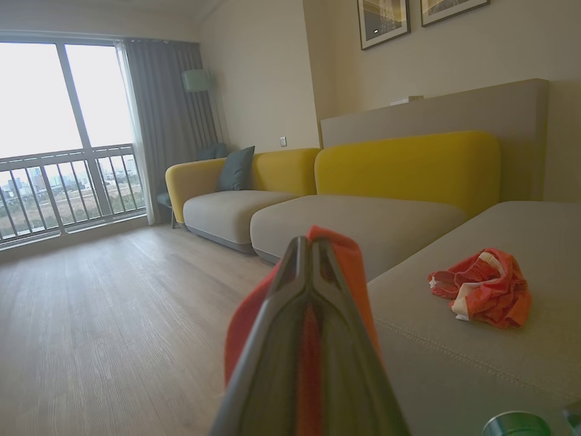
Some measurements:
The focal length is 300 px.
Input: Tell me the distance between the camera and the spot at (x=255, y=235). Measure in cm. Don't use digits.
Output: One hundred eighty-one centimetres.
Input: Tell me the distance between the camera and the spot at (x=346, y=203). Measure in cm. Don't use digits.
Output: One hundred fifty-seven centimetres.
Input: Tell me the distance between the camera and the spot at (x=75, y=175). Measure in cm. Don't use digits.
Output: Three hundred seventeen centimetres.
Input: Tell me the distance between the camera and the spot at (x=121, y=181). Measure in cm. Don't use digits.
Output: Three hundred forty-two centimetres.
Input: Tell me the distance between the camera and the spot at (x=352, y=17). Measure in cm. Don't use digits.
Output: Two hundred twenty centimetres.
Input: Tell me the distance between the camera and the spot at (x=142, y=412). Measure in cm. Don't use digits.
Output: Ninety-three centimetres.
